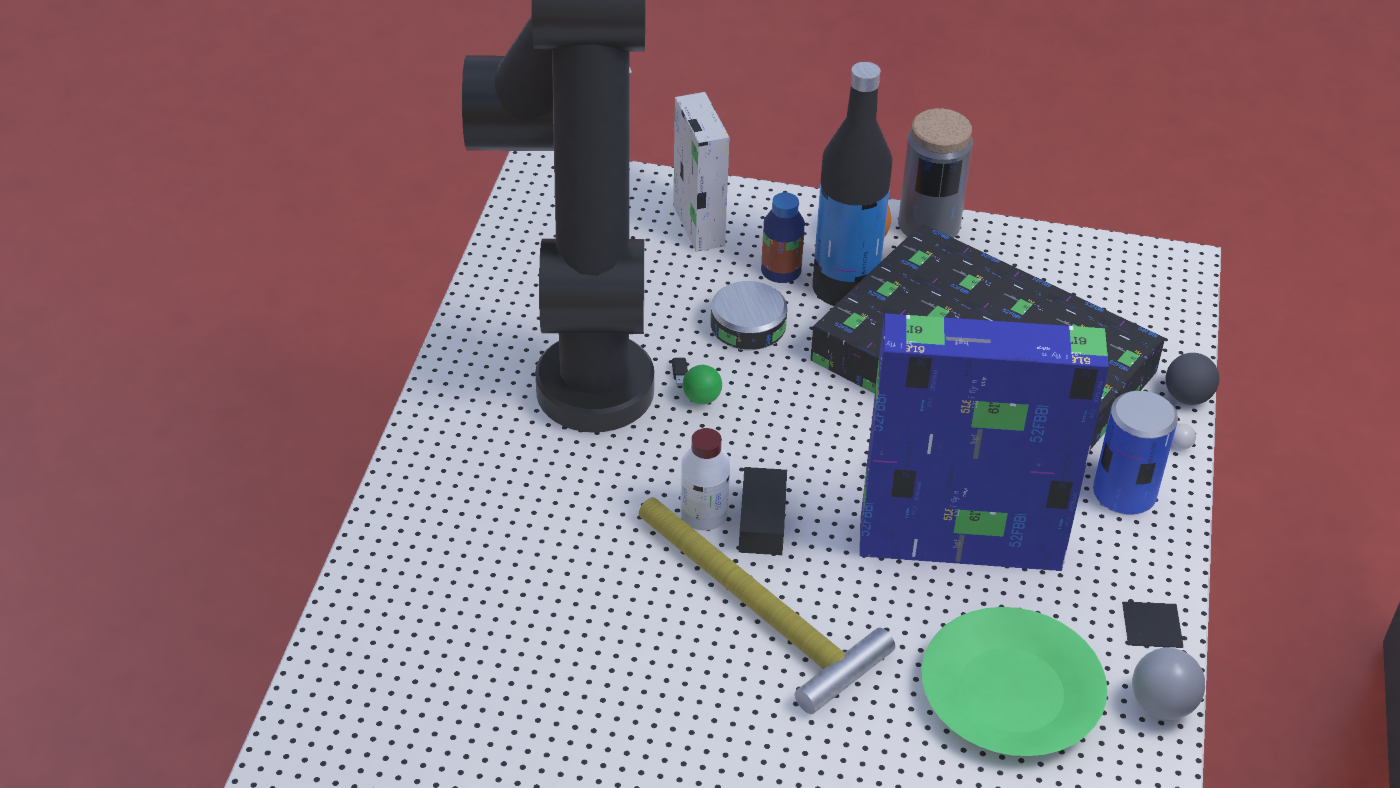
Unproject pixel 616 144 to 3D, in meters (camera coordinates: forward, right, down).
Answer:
(1.952, -0.081, -0.243)

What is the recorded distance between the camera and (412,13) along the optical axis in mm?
3828

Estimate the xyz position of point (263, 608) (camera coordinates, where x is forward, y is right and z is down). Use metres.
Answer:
(2.791, -0.609, 0.299)

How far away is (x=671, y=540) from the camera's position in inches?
78.78

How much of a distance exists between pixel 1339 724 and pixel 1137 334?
0.820 m

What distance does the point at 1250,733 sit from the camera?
267.4cm

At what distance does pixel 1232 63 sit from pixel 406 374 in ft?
5.586

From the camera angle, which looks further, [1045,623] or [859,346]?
[859,346]

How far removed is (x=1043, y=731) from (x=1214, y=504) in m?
1.209

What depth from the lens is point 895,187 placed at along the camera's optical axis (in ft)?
11.427

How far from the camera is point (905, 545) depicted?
6.532 ft

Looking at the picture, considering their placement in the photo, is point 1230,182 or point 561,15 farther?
point 1230,182

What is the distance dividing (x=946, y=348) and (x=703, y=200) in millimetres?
550

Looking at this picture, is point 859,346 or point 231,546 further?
point 231,546

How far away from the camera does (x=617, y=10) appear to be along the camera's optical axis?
186.1cm

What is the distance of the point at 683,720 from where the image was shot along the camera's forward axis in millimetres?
1862

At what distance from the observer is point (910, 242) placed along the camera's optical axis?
89.51 inches
